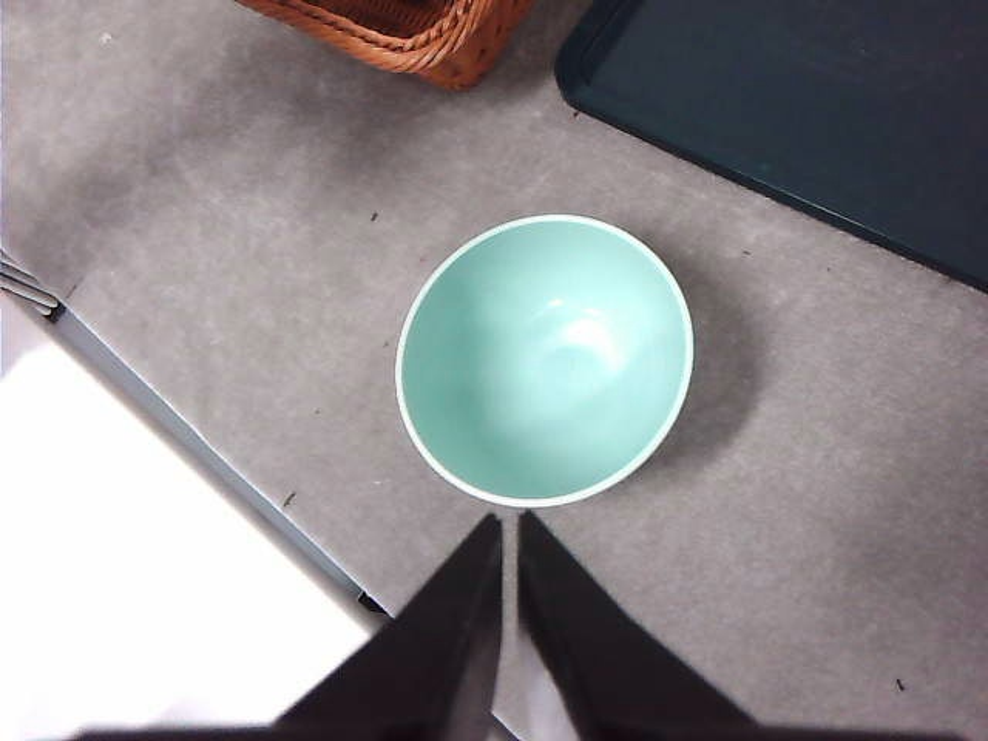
Set the gripper width for the teal bowl: how wide is it in inches?
4.9 inches
